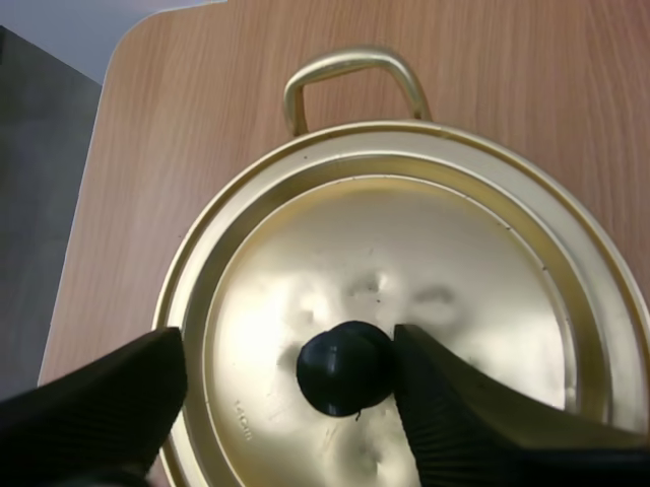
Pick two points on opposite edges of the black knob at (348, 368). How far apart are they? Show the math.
True span ≈ 2.8 cm
Edge pixels: (301, 389), (392, 349)
Apparent span = sqrt((392 - 301)^2 + (389 - 349)^2) = 99 px
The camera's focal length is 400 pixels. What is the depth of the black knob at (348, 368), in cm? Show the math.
Depth = focal length * true span / apparent span = 400 * 2.8 / 99 = 11.3 cm
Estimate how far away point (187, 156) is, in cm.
24.4
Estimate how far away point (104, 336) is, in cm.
24.5
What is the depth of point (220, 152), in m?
0.236
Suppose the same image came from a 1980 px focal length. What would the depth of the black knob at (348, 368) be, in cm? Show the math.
Depth = focal length * true span / apparent span = 1980 * 2.8 / 99 = 56.0 cm
